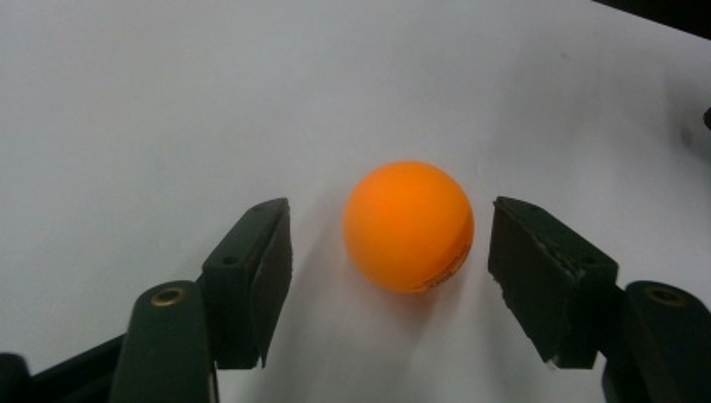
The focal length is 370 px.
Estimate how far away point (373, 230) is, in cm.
8.8
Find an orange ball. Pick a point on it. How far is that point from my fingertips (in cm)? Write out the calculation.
Where the fingertips would meet: pixel (386, 226), depth ≈ 11.4 cm
Orange ball: pixel (408, 214), depth ≈ 8.5 cm
Ahead = object depth - fingertip depth = 8.5 - 11.4 = -2.9 cm
Right of the fingertips ≈ 0.3 cm
Down from the fingertips ≈ -0.5 cm
Straight-line distance = sqrt(ahead^2 + right^2 + down^2) = sqrt((-2.9)^2 + 0.3^2 + (-0.5)^2) = 3.0 cm
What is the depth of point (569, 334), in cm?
6.8
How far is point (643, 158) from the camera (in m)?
0.178
